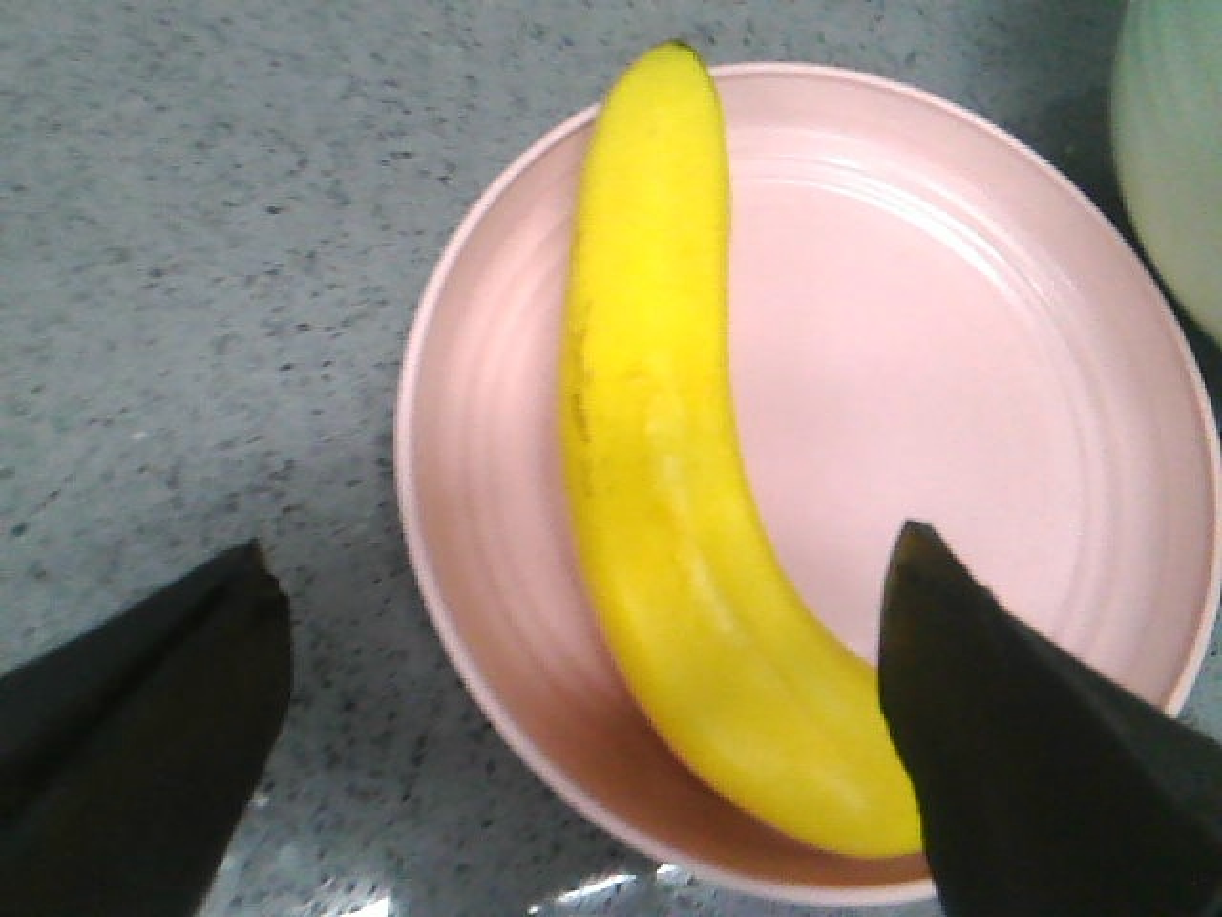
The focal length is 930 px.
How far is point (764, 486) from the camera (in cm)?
23.4
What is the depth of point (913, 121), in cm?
24.5
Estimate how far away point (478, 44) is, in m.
0.269
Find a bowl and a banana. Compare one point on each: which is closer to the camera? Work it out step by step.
Bowl: at (961, 358), depth ~ 24.9 cm
Banana: at (753, 692), depth ~ 18.0 cm
Compare the depths: 18.0 < 24.9
Closer: banana
